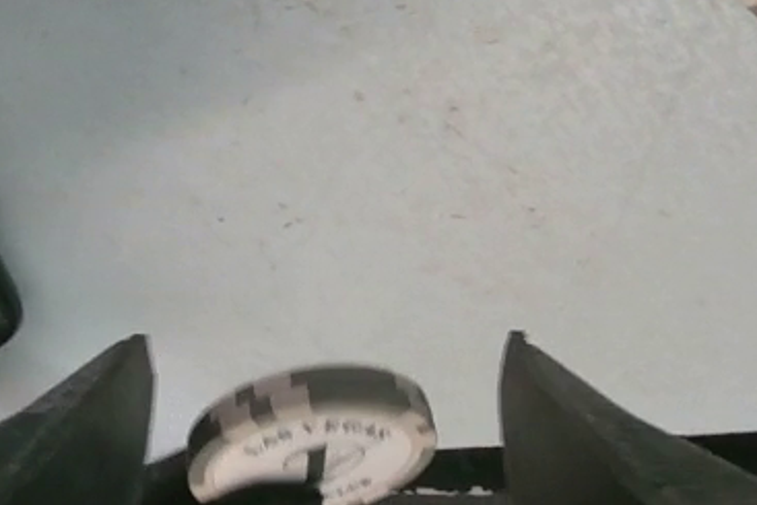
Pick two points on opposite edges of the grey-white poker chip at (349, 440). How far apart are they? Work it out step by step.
Real size ≈ 3.8 cm
Endpoints: (190, 440), (436, 440)
Apparent size = 436 - 190 = 246 px
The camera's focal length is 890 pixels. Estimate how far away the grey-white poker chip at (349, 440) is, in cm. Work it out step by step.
Depth = focal length · real size / apparent size = 890 · 3.8 / 246 = 13.7 cm
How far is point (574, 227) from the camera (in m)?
0.24
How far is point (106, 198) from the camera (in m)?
0.32
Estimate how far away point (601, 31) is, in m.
0.20
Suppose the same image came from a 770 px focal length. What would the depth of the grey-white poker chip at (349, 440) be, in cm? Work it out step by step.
Depth = focal length · real size / apparent size = 770 · 3.8 / 246 = 11.9 cm
